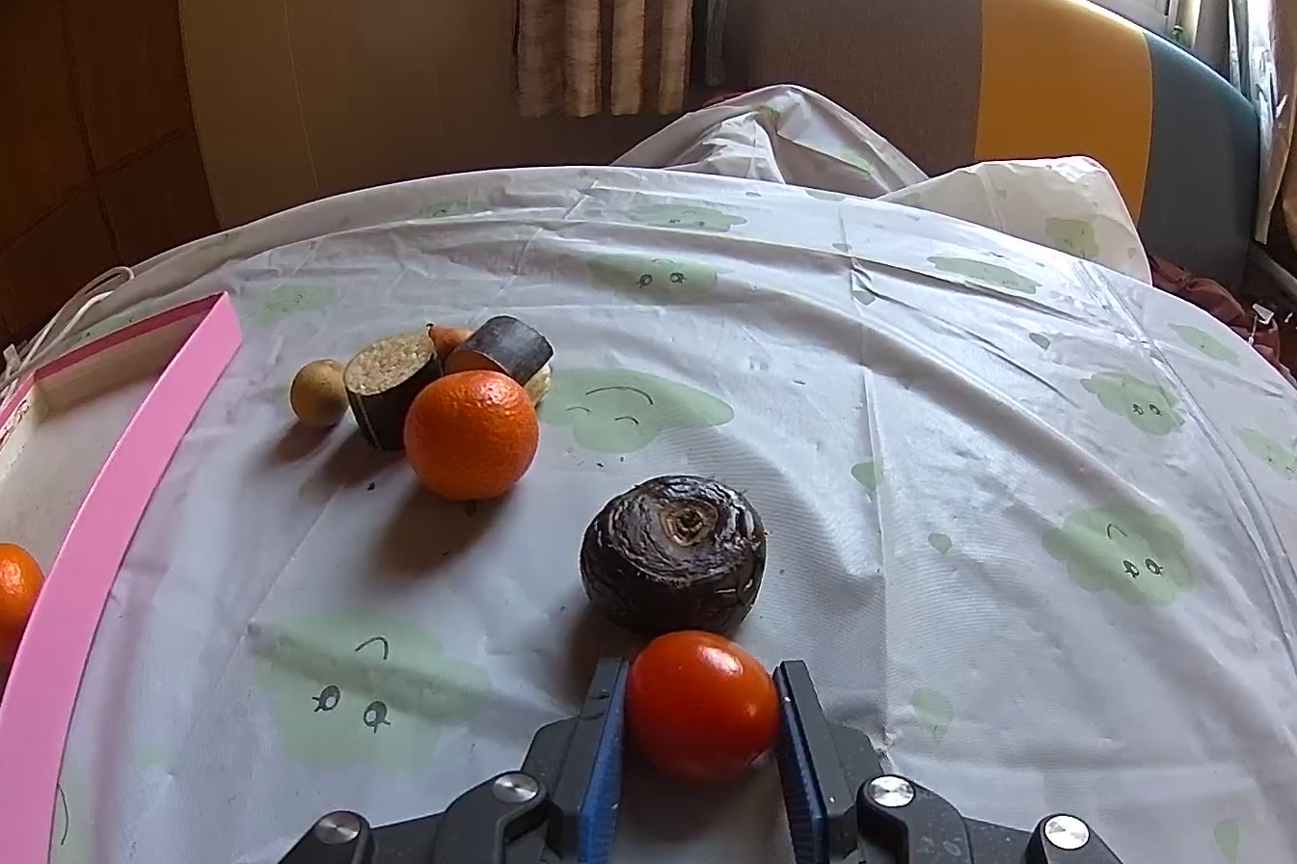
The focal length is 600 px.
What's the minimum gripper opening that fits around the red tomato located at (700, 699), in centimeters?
2.9
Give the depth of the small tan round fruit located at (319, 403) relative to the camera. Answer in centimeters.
18.1
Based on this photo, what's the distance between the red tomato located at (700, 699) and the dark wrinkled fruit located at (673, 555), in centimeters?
3.4
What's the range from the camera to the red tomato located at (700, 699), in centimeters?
10.5
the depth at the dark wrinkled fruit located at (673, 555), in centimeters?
12.8
